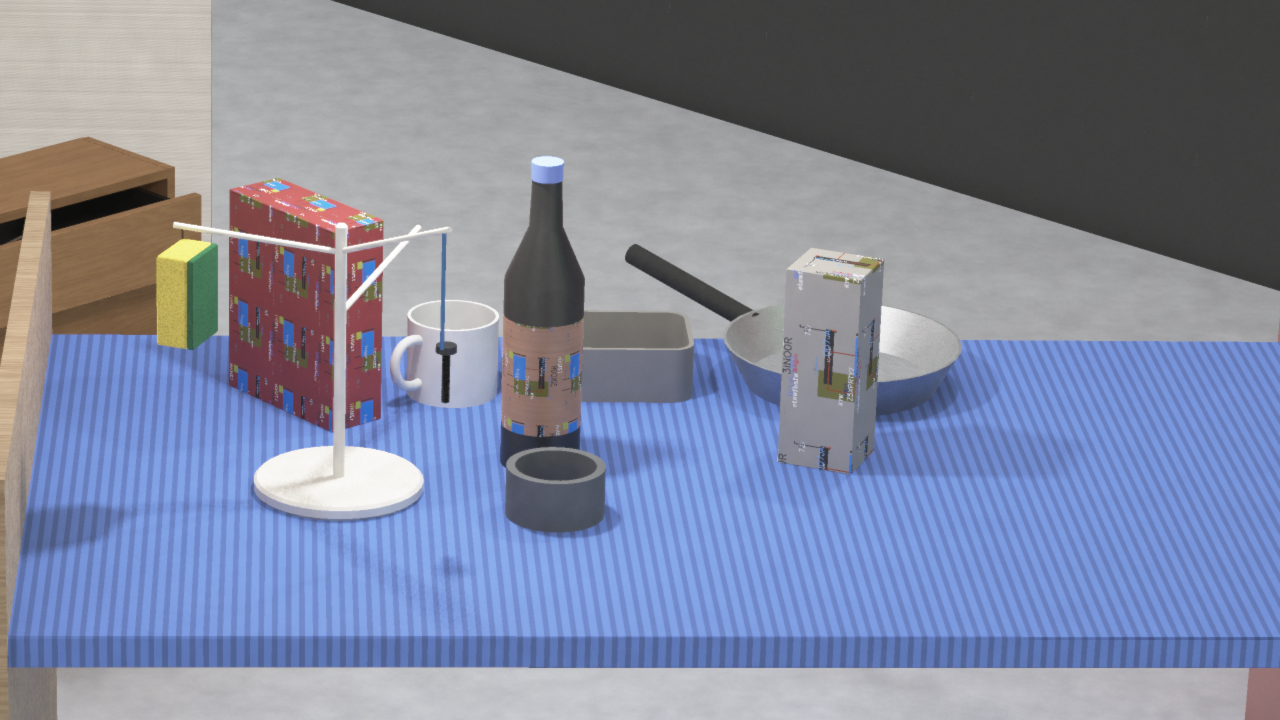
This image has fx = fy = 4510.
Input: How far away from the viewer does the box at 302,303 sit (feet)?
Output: 14.3 ft
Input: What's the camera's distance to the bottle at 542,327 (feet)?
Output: 13.9 ft
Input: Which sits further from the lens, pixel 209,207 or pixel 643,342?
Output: pixel 209,207
